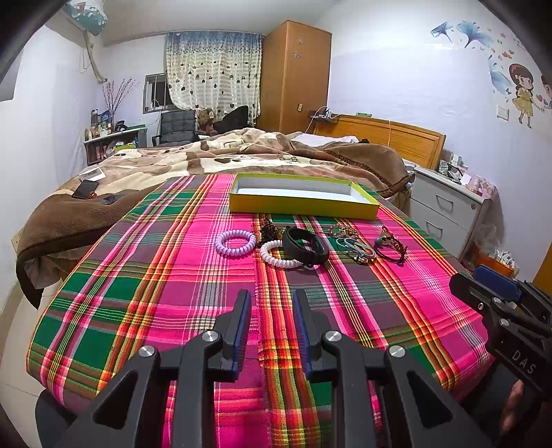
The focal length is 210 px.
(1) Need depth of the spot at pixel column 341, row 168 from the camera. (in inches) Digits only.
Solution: 41
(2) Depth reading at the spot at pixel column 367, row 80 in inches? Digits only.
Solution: 54
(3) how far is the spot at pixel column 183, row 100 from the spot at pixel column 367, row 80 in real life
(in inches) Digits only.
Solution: 83
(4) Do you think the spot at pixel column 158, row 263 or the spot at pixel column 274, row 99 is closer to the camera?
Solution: spot at pixel column 158, row 263
